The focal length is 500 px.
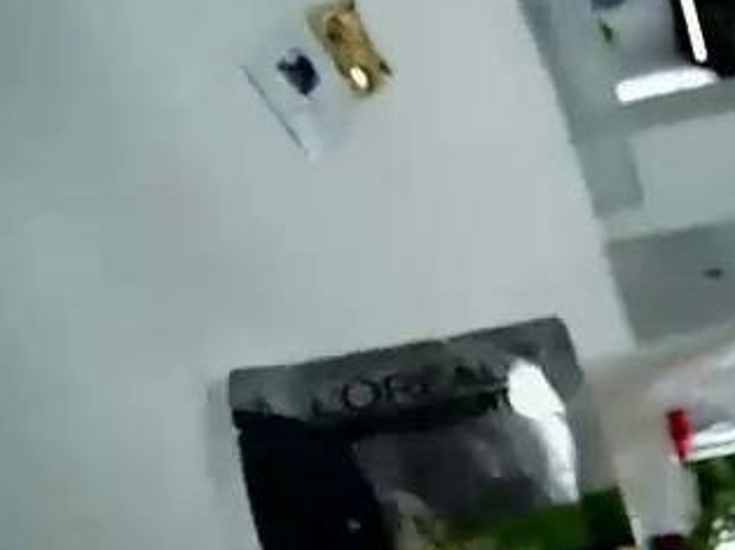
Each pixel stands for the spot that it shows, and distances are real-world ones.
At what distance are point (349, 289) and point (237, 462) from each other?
0.098 metres

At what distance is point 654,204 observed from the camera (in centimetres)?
247.6

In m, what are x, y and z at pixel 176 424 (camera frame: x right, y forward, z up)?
(-0.059, 0.134, -0.040)

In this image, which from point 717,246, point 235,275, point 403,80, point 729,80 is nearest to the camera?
point 235,275

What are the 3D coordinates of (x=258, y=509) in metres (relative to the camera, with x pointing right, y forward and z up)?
(-0.036, 0.134, -0.066)

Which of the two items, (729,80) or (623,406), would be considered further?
(729,80)

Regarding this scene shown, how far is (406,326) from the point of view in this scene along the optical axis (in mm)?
254

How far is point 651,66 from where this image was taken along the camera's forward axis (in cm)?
464.2

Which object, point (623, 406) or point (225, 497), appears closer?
point (225, 497)

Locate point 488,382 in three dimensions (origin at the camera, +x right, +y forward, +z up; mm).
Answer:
(34, 136, -31)

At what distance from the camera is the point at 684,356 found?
208 mm

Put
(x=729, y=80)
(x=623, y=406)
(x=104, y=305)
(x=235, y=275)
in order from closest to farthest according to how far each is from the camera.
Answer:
(x=104, y=305), (x=235, y=275), (x=623, y=406), (x=729, y=80)

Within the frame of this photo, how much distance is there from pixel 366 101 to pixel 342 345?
145 millimetres

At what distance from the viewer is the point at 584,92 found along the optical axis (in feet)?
3.644

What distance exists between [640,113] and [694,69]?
2976 mm

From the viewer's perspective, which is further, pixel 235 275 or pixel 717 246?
pixel 717 246

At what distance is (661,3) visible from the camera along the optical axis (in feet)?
13.966

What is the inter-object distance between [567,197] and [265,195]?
0.728m

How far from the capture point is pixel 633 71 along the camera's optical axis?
4696mm

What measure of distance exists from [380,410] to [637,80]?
18.757 ft

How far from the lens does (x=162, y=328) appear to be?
0.461 feet

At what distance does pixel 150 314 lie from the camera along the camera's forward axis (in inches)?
5.44

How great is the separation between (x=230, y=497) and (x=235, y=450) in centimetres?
1.5
